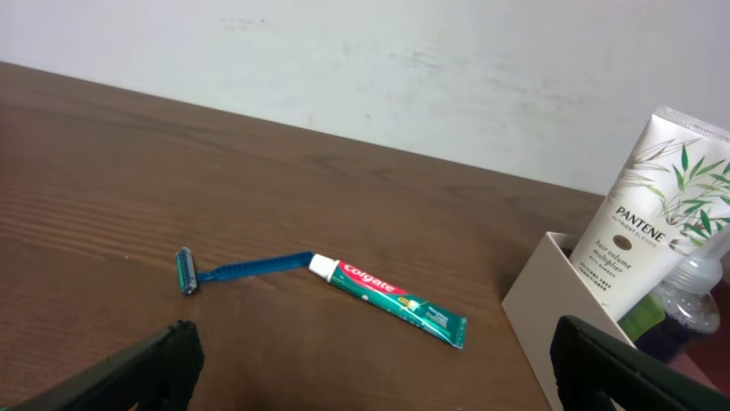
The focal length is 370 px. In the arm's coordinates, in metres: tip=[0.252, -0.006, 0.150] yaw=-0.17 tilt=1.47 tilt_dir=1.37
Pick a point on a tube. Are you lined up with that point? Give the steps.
Tube: pixel (663, 212)
Going straight down, the gripper lands: below the image
Gap right in the image ≈ 0.194 m
Gap up in the image ≈ 0.134 m
Image right, in the arm's axes = (cos(yaw), sin(yaw)) = (cos(-0.17), sin(-0.17)) = (0.986, -0.169)
Image up, in the arm's axes = (-sin(yaw), cos(yaw)) = (0.169, 0.986)
Move = gap right · image right + gap up · image up = 0.194 · (0.986, -0.169) + 0.134 · (0.169, 0.986) = (0.214, 0.099) m
Target = tip + move = (0.252, -0.006) + (0.214, 0.099) = (0.466, 0.093) m
Length of the move = √(0.214² + 0.099²) = 0.236 m
Lined up (within 0.02 m)? 0.236 ≥ 0.02, so no
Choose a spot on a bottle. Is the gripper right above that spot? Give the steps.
Bottle: pixel (673, 319)
Going straight down, the gripper lands: below the image
Gap right in the image ≈ 0.236 m
Gap up in the image ≈ 0.113 m
Image right, in the arm's axes = (cos(yaw), sin(yaw)) = (cos(-0.17), sin(-0.17)) = (0.986, -0.169)
Image up, in the arm's axes = (-sin(yaw), cos(yaw)) = (0.169, 0.986)
Move = gap right · image right + gap up · image up = 0.236 · (0.986, -0.169) + 0.113 · (0.169, 0.986) = (0.252, 0.072) m
Target = tip + move = (0.252, -0.006) + (0.252, 0.072) = (0.504, 0.066) m
Length of the move = √(0.252² + 0.072²) = 0.262 m
Lined up (within 0.02 m)? 0.262 ≥ 0.02, so no
